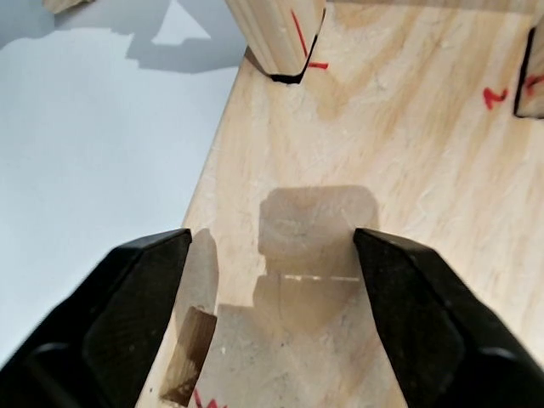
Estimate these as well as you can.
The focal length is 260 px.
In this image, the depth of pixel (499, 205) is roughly 10 centimeters.
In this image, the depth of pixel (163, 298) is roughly 8 centimeters.
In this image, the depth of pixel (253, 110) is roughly 13 centimeters.
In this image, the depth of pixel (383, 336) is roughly 8 centimeters.
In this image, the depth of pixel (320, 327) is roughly 10 centimeters.
